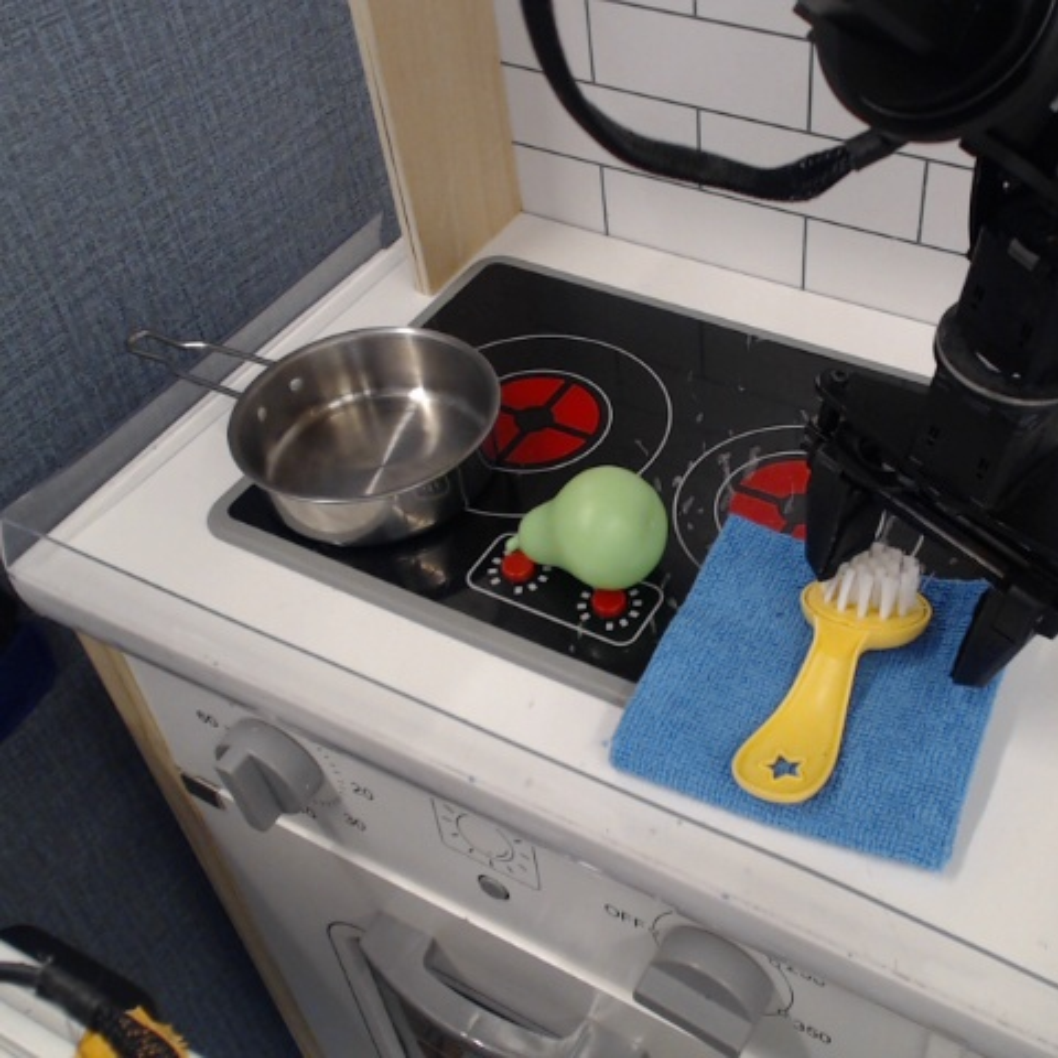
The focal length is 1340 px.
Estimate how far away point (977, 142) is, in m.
0.25
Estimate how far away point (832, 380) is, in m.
0.39
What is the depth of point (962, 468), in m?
0.36
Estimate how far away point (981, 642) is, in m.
0.38
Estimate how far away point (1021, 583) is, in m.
0.37
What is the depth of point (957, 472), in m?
0.36
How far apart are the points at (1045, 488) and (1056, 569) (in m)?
0.02
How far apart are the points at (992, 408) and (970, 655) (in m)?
0.08
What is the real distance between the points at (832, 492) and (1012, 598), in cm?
6.3
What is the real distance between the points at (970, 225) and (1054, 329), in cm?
3.5
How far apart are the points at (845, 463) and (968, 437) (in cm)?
4.7
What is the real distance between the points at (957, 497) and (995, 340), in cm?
5.1
